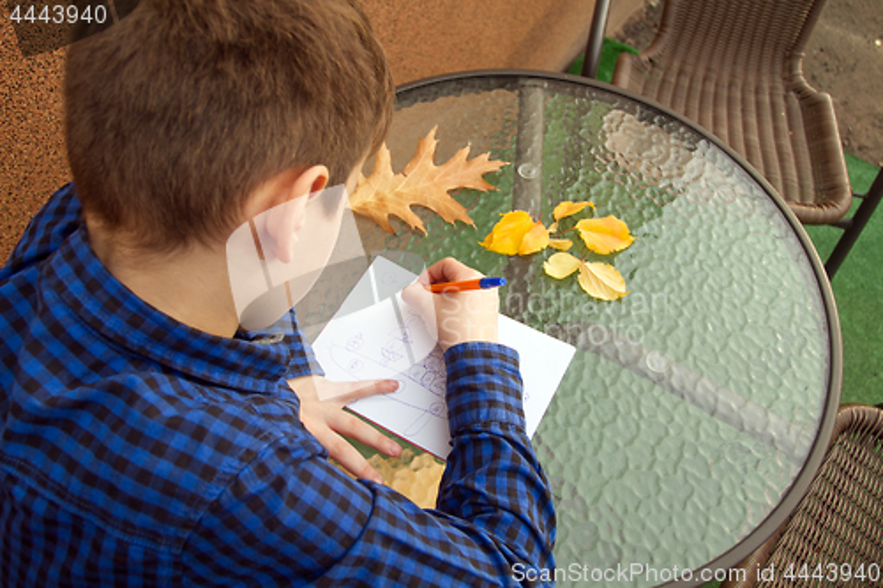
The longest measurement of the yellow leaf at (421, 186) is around 18.7 centimetres.
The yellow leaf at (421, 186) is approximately 10.4 centimetres in width.
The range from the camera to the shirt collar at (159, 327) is 52.3 centimetres.
